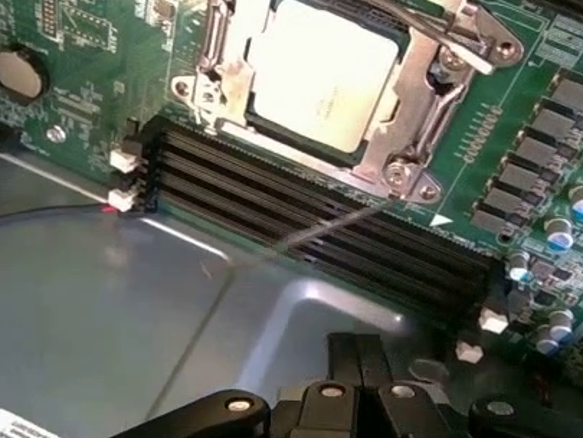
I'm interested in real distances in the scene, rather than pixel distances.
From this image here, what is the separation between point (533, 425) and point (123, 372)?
0.137 m

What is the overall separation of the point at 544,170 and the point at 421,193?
4.1cm

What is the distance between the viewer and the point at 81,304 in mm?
205

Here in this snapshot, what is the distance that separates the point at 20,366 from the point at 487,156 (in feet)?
0.535

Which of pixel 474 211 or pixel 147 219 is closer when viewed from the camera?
pixel 474 211

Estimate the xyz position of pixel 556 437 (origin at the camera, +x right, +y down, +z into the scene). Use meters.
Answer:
(0.044, 0.036, 0.093)

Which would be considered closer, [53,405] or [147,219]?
[53,405]

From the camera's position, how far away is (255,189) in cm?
21.4

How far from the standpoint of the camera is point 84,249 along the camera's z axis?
0.223 m

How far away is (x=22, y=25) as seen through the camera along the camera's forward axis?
20.8 centimetres

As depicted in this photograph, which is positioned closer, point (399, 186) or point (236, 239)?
point (399, 186)

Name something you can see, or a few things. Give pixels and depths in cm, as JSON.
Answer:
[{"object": "motherboard socket", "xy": [419, 140], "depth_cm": 17.8}]

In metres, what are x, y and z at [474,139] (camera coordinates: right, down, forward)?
(0.058, -0.025, 0.176)

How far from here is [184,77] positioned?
7.78 inches

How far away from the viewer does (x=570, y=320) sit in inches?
8.20

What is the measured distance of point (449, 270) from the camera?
0.207 metres

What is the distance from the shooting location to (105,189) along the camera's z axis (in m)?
0.245

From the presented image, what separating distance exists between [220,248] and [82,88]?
0.272 ft
